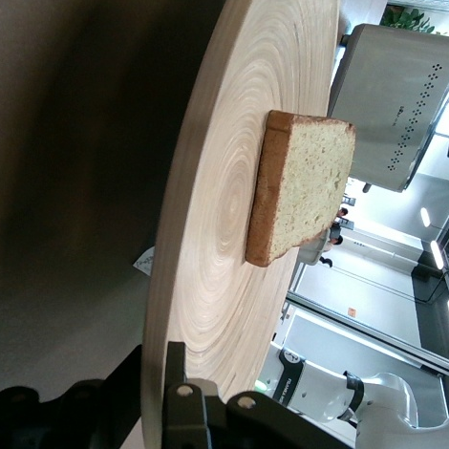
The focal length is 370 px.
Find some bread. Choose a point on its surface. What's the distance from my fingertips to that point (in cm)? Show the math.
Where the fingertips would meet: pixel (156, 363), depth ≈ 16.4 cm
Bread: pixel (307, 150), depth ≈ 22.1 cm
Forward = object depth - fingertip depth = 22.1 - 16.4 = 5.7 cm
Right of the fingertips ≈ 8.6 cm
Down from the fingertips ≈ -10.6 cm
Total distance = √(forward² + right² + down²) = √(5.7² + 8.6² + (-10.6)²) = 14.8 cm
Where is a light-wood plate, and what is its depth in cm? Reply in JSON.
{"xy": [268, 57], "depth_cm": 18.3}
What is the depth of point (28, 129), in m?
0.114
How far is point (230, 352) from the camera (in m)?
0.259
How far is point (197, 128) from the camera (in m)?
0.110
